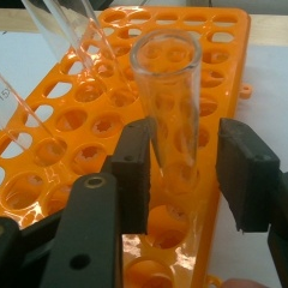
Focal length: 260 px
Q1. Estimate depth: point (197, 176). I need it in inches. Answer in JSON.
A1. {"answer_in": 3.9}

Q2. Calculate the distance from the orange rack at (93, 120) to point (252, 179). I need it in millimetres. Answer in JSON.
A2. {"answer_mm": 96}

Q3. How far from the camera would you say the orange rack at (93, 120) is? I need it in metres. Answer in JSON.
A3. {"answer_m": 0.145}

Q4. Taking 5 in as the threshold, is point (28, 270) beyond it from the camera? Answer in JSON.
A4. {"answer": false}

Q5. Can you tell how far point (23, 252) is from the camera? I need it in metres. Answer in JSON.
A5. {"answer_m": 0.065}

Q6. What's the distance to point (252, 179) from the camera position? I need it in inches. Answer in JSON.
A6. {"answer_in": 2.9}

